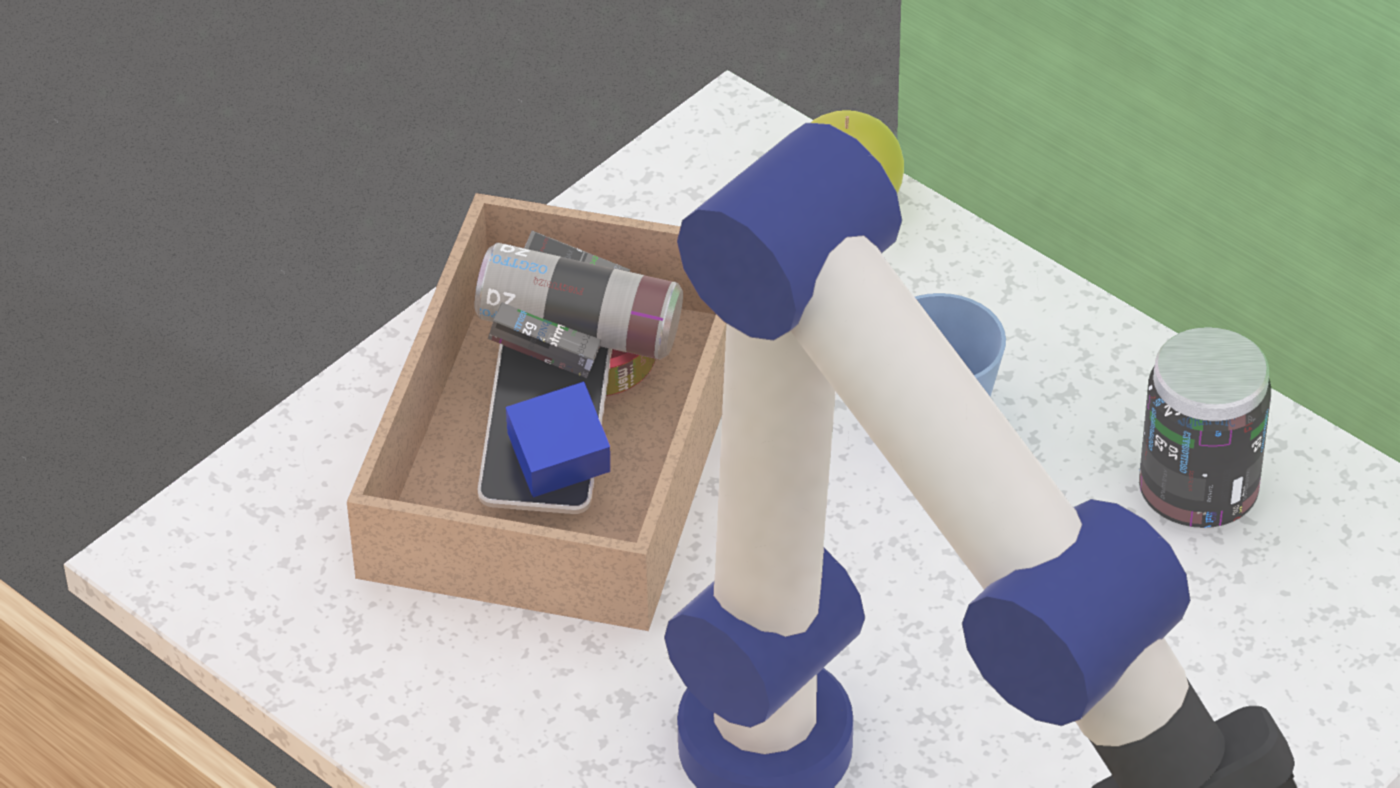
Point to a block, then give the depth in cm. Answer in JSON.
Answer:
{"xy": [558, 439], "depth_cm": 260.8}

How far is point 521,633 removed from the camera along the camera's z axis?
2583mm

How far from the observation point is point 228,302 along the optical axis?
4.12m

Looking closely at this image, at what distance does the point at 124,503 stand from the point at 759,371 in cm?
182.2

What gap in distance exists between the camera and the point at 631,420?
2.71m

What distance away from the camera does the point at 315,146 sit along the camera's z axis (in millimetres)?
4291

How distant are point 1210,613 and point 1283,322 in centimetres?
50.1

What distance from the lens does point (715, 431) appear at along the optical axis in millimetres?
2704

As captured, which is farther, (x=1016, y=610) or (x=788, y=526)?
(x=788, y=526)

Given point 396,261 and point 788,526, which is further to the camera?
point 396,261

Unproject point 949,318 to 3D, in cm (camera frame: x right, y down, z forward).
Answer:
(16.9, -5.1, 269.3)

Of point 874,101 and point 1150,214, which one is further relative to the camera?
point 874,101

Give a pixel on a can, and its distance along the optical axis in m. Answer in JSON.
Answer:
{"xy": [582, 298], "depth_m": 2.660}

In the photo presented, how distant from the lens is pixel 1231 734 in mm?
2179

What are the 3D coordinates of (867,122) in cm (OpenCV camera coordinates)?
(11.9, -19.2, 281.4)

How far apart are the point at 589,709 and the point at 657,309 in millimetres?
287

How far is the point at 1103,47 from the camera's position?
2999 mm

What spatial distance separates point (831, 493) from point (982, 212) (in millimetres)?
611

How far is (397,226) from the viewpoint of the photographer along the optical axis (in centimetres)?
420.2
